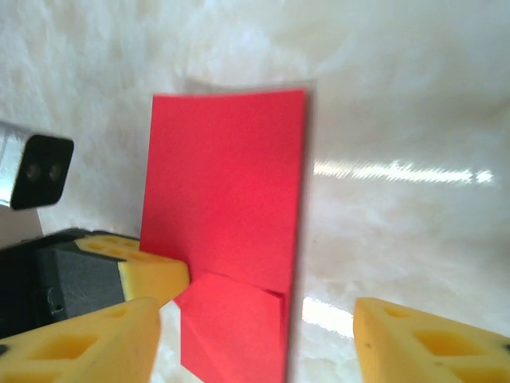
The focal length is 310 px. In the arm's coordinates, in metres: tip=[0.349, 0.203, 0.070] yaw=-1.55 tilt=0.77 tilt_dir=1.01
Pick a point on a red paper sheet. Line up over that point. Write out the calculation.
Red paper sheet: at (225, 163)
Where the gripper would land: (342, 267)
Error right in the image ≈ -0.059 m
Error up in the image ≈ 0.047 m
Image right, in the arm's axes = (cos(yaw), sin(yaw)) = (cos(-1.55), sin(-1.55)) = (0.021, -1.000)
Image up, in the arm's axes = (-sin(yaw), cos(yaw)) = (1.000, 0.021)
Move = error right × image right + error up × image up = -0.059 × (0.021, -1.000) + 0.047 × (1.000, 0.021) = (0.046, 0.060) m
New position = tip + move = (0.349, 0.203) + (0.046, 0.060) = (0.395, 0.263) m
Length of the move = √(0.046² + 0.060²) = 0.076 m
Already lined up (within 0.02 m)? 0.076 ≥ 0.02, so no
